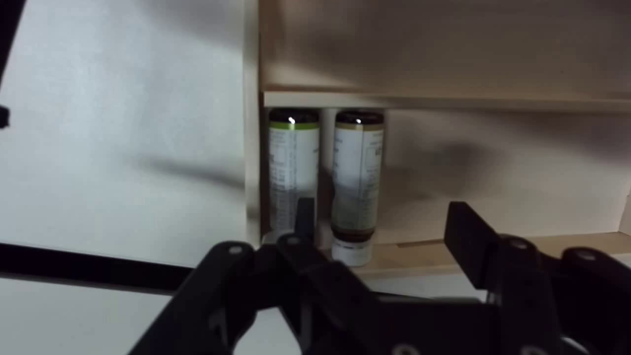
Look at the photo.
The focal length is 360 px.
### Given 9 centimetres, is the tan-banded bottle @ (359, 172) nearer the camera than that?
no

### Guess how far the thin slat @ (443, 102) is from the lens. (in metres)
about 0.191 metres

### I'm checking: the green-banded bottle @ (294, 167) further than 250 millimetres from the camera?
no

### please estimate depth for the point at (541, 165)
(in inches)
about 8.7 inches

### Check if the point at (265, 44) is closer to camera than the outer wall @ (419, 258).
yes

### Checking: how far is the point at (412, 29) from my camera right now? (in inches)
about 7.1 inches

